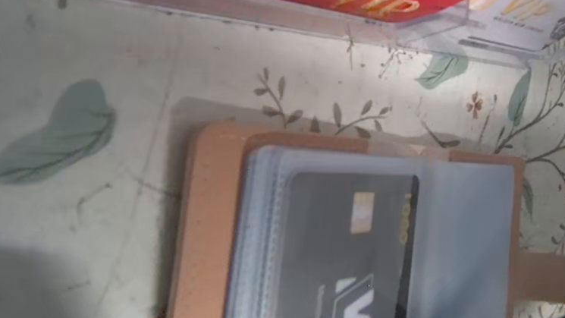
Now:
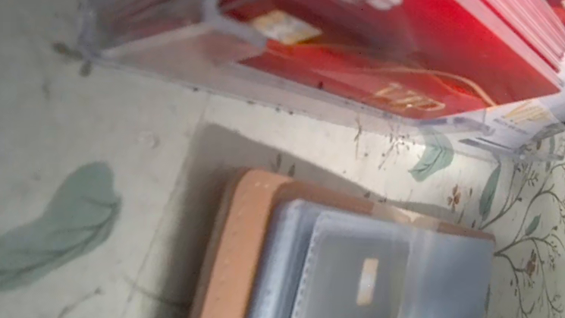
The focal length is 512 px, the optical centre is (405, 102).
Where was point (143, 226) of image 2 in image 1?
[140, 132]
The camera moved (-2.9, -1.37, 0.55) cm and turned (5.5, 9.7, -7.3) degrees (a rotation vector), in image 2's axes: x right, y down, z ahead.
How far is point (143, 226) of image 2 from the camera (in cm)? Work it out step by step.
Same point in image 1: (140, 132)
Lens distortion: small, but non-square pixels can throw off triangulation
Depth by eye ≈ 9.6 cm
